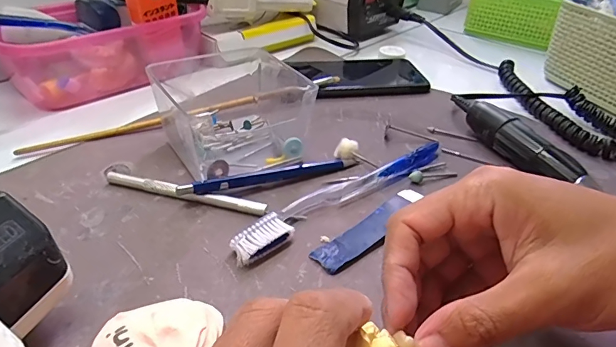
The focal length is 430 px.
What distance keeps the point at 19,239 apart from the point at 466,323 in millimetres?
184

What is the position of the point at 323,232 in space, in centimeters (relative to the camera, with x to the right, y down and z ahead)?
(1.0, 3.7, 27.1)

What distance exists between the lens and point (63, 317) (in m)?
0.212

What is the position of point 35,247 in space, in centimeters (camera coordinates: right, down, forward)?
(-11.6, 3.1, 18.3)

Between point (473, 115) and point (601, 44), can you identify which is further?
point (601, 44)

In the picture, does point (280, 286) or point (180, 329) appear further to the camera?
point (280, 286)

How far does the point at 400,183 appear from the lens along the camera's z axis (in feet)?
1.030

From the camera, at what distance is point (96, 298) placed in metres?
0.222

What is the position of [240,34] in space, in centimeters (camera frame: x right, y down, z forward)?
(-7.6, -15.6, 48.9)

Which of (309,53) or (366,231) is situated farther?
(309,53)

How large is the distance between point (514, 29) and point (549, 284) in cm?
52.2

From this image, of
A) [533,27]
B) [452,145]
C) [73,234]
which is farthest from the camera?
[533,27]

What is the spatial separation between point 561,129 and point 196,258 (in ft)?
1.060

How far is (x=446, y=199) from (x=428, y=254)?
0.100ft

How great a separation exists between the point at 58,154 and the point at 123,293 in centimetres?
15.7

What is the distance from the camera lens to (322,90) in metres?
0.420

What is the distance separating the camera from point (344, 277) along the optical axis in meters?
0.242

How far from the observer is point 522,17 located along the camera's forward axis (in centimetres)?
57.3

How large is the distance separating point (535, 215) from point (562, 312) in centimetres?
3.7

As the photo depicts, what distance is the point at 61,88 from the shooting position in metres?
0.381

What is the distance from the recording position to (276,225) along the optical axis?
259 mm

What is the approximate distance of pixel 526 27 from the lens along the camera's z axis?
1.886ft

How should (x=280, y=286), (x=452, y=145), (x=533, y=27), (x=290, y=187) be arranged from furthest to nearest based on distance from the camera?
(x=533, y=27) → (x=452, y=145) → (x=290, y=187) → (x=280, y=286)
